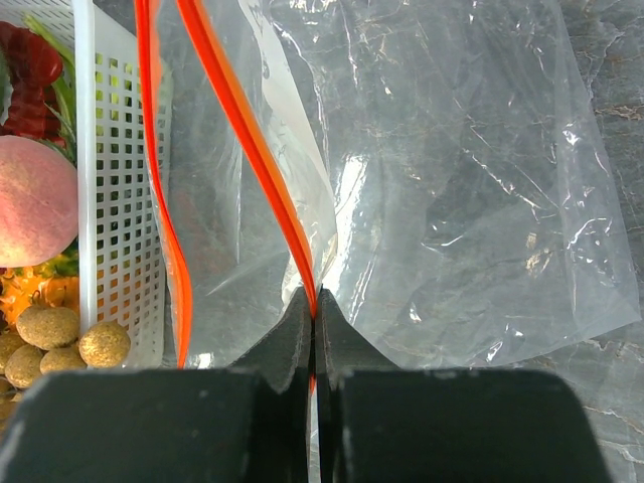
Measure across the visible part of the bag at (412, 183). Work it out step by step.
Real size ≈ 31.7 cm
Opposite edges: (169, 183), (613, 183)
Apparent size = 613 − 169 = 444 px
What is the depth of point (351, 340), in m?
0.093
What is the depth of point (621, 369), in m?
0.221
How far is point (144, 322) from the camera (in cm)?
32.6
